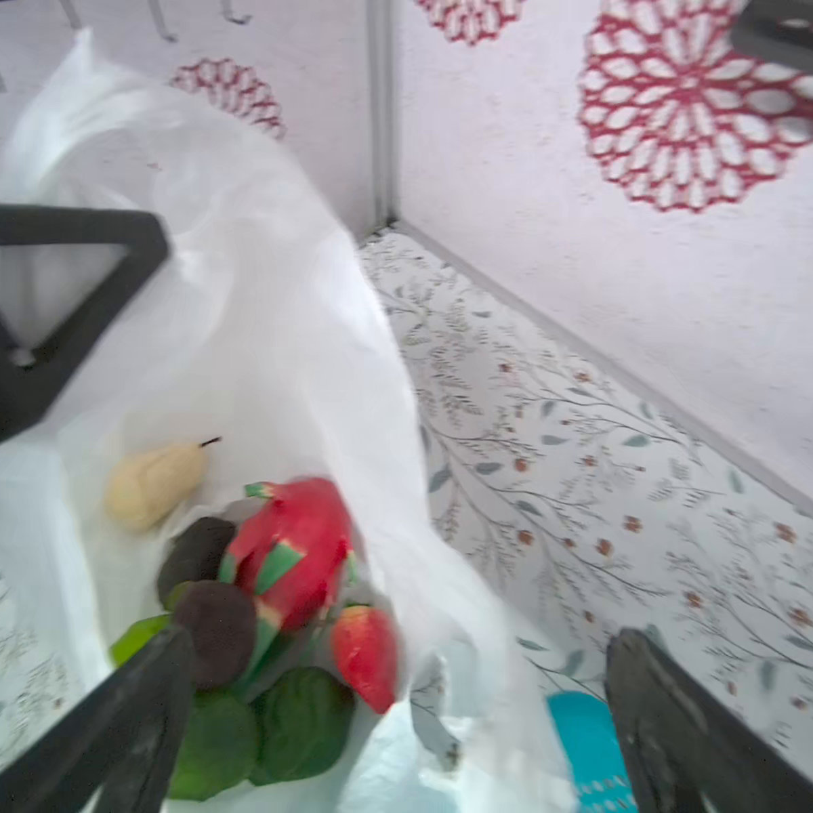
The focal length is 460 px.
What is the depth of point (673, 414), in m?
0.52
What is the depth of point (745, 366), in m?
0.48
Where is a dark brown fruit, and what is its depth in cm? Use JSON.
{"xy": [215, 611], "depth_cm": 28.4}
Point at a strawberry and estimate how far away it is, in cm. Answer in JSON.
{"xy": [364, 645], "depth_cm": 30.8}
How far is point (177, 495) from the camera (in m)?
0.43
